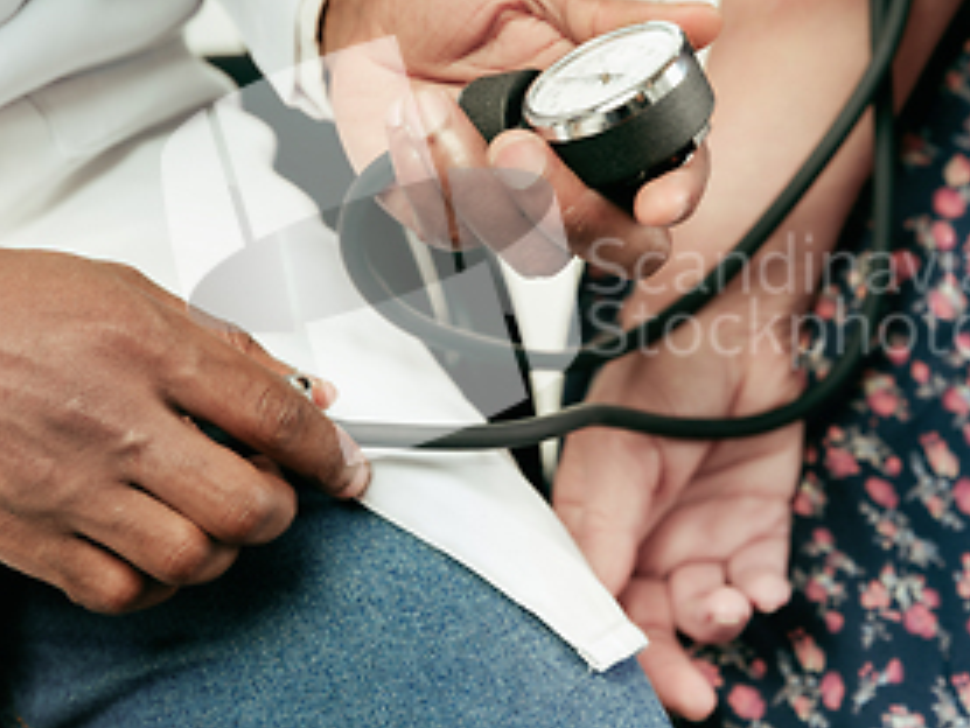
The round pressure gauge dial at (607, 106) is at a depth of forty-seven centimetres.
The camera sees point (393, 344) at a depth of fifty-eight centimetres.
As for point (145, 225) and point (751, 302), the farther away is point (751, 302).
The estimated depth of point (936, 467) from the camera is sixty-seven centimetres.
